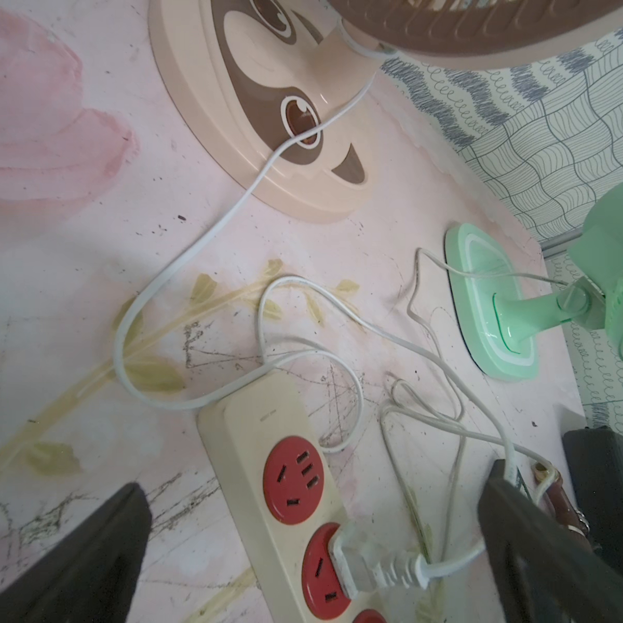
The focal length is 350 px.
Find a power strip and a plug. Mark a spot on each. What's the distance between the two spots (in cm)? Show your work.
Power strip: at (255, 429), depth ~ 16.8 cm
Plug: at (369, 567), depth ~ 15.8 cm
Gap in the image plane ~ 7.7 cm
Depth gap = 16.8 - 15.8 = 1.0 cm
Total distance = sqrt(gap in the image plane**2 + depth gap**2) = sqrt(7.7**2 + 1.0**2) = 7.8 cm
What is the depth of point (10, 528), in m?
0.12
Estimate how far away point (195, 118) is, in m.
0.22
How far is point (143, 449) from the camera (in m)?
0.16
